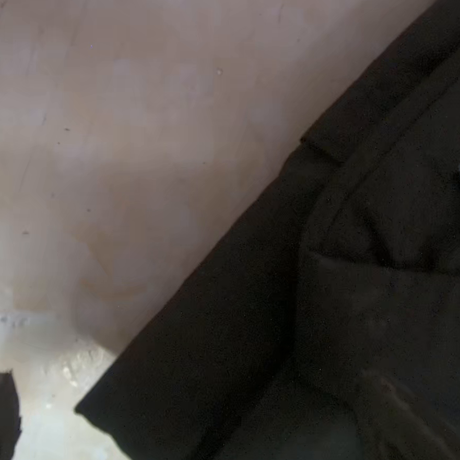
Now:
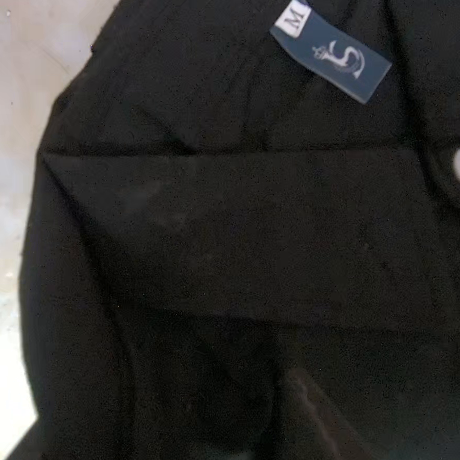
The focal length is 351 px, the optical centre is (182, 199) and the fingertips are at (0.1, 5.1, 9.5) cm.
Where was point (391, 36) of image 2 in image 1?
out of view
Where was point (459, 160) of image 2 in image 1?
out of view
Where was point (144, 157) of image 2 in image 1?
[371, 266]
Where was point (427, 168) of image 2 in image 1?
out of view
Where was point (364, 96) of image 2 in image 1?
out of view
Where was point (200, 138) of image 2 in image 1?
[398, 251]
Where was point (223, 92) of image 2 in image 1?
[419, 213]
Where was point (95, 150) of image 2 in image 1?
[337, 252]
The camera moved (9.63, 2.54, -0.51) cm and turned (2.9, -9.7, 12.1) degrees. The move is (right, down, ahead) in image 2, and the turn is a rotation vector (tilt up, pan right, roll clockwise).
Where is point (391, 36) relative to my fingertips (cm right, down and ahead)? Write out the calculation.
Same point in image 1: out of view, so can't triangulate
Estimated depth ≈ 12.5 cm
Right of the camera ≈ 7.4 cm
Down from the camera ≈ -5.4 cm
Offset = (right, down, depth) - fingertips = (7.4, -5.4, 12.5) - (0.1, 5.1, 9.5) = (7.3, -10.5, 3.0) cm
Is that point where the fingertips would close? no
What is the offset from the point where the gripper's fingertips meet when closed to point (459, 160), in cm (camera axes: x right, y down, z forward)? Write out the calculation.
Same point in image 1: out of view, so can't triangulate
Estimated depth ≈ 11.7 cm
Right of the camera = (x - centre x) × depth / focal length = (459 - 182) × 11.7 / 351 = 9.2 cm
Down from the camera = (y - centre y) × depth / focal length = (160 - 199) × 11.7 / 351 = -1.3 cm
Offset = (right, down, depth) - fingertips = (9.2, -1.3, 11.7) - (0.1, 5.1, 9.5) = (9.1, -6.4, 2.2) cm
Is that point where the fingertips would close? no
